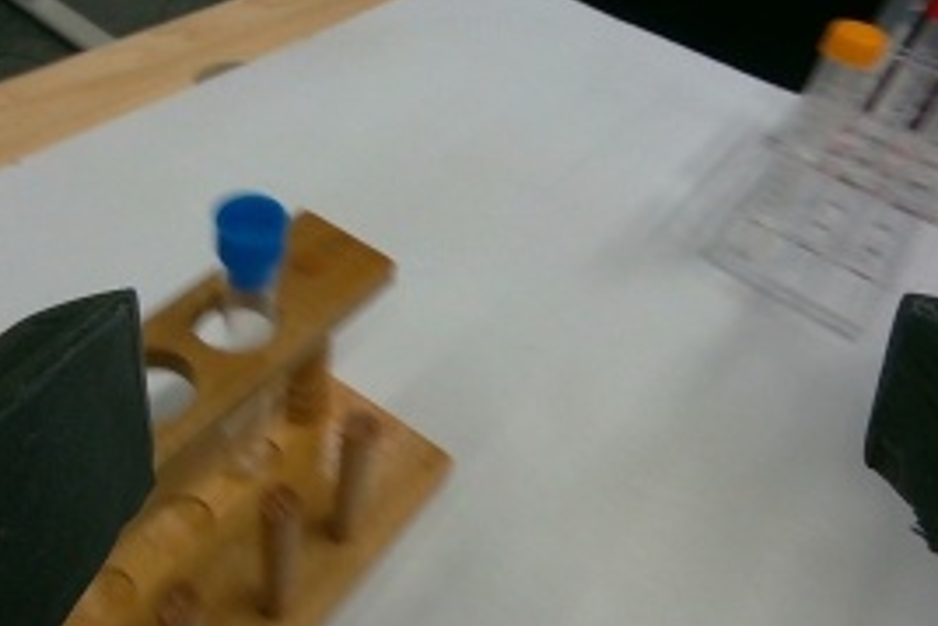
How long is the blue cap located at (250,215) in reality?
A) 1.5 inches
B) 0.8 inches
B
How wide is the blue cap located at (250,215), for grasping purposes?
0.6 inches
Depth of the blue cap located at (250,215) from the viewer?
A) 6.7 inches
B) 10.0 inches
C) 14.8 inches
A
